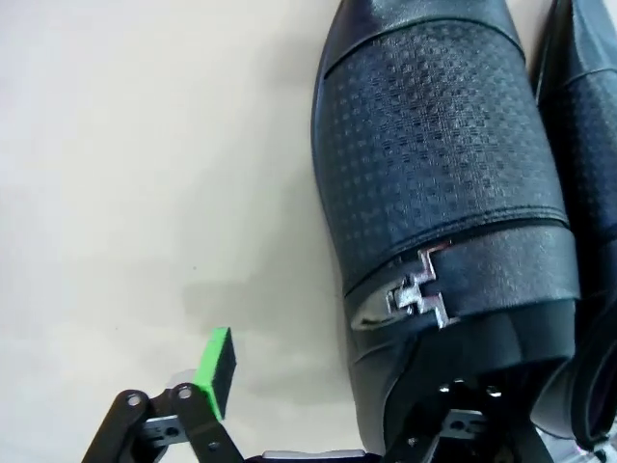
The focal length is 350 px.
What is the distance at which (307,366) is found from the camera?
19.1 cm

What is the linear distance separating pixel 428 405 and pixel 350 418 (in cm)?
14.2

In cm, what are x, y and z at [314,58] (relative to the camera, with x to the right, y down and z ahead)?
(0.3, -7.8, 13.8)

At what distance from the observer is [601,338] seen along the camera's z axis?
0.12 metres

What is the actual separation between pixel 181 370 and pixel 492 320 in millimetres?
166

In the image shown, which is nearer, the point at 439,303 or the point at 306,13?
the point at 439,303

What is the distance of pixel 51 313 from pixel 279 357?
0.14 metres

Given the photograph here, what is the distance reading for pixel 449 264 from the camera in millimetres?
95

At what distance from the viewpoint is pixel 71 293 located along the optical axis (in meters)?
0.16

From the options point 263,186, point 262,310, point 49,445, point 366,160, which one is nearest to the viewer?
point 366,160

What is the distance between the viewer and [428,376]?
9.2 cm

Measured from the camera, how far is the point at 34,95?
121 millimetres

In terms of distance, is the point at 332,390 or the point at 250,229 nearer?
the point at 250,229

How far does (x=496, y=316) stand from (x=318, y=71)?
0.12m

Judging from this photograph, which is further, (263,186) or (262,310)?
(262,310)

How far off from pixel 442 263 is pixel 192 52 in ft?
0.42

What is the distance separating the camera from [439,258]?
96 mm

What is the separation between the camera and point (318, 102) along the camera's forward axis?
137mm

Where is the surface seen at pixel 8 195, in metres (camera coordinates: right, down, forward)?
(-0.159, -0.023, 0.134)

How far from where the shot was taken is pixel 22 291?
0.15 m

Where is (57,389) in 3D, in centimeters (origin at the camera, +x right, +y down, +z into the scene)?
(-17.1, 10.2, 17.8)

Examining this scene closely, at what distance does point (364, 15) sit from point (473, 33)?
1.65 inches

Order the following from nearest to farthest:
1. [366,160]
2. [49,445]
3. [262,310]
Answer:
[366,160], [262,310], [49,445]
